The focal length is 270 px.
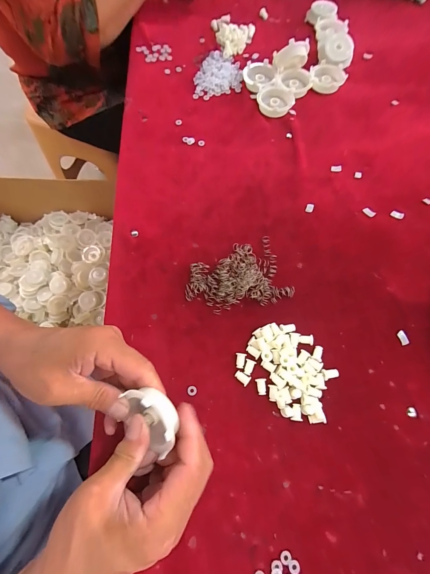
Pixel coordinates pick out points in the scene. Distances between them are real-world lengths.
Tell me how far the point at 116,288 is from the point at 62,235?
2.162 feet

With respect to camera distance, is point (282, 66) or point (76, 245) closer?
point (282, 66)

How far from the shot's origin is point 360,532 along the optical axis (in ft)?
0.79

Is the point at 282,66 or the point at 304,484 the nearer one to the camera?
the point at 304,484

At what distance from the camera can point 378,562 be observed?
233 millimetres

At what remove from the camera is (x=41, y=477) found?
0.30m

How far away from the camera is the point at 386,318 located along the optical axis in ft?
1.03

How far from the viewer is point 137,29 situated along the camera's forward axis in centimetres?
50.2

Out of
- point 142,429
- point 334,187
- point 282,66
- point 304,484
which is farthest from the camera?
point 282,66

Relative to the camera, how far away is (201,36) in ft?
1.67

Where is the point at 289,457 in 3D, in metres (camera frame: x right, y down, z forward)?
(0.073, 0.167, 0.262)

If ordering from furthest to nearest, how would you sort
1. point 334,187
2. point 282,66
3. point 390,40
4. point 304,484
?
point 390,40 → point 282,66 → point 334,187 → point 304,484

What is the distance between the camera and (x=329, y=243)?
35.5 centimetres

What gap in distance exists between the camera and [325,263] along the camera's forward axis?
1.120 ft

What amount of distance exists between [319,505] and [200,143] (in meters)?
0.46

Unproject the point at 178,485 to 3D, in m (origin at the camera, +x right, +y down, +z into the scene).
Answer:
(-0.026, 0.141, 0.191)

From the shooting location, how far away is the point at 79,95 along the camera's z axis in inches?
23.84

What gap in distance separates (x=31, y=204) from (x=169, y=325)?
33.41 inches

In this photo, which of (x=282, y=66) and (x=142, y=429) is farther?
(x=282, y=66)

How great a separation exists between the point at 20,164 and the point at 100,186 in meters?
1.11

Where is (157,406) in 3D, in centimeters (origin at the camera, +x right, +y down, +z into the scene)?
(-4.5, 9.3, 20.9)

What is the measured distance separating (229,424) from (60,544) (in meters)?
0.15

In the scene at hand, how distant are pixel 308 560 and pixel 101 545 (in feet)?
0.59
